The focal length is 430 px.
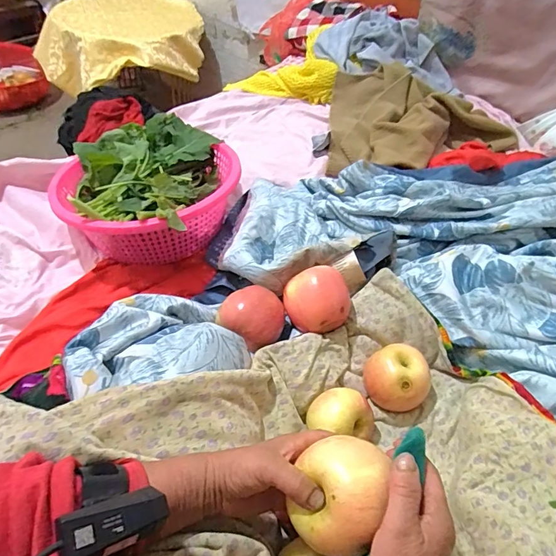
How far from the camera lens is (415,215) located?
2.443 ft

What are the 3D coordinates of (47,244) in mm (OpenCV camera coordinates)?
(-404, -58, 740)

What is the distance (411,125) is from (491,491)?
33.14 inches

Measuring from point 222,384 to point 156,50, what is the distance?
5.260ft

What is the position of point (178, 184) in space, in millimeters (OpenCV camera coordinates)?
(-171, -161, 732)

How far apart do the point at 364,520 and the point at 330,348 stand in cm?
28.6

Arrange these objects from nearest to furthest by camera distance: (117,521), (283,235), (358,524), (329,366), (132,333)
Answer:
(117,521), (358,524), (132,333), (329,366), (283,235)

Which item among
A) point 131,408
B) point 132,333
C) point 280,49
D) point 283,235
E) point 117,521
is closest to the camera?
point 117,521

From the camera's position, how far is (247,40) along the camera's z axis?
1873 millimetres

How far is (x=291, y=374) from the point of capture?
558 mm

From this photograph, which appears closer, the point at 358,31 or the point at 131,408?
the point at 131,408

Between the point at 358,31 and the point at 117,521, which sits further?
the point at 358,31

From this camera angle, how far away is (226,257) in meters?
0.668

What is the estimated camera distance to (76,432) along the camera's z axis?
1.236 feet

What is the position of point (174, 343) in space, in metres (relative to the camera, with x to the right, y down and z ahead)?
(-0.120, 0.075, 0.488)

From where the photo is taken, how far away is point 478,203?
78.1 centimetres

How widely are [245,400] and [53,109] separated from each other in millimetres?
2066

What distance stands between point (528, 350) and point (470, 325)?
7.7 centimetres

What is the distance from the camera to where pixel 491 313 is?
2.036 ft

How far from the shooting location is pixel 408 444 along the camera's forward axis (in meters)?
0.346

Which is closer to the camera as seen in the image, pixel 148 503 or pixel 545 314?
pixel 148 503

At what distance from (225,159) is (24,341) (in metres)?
0.457

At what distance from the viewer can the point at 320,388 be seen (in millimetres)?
563
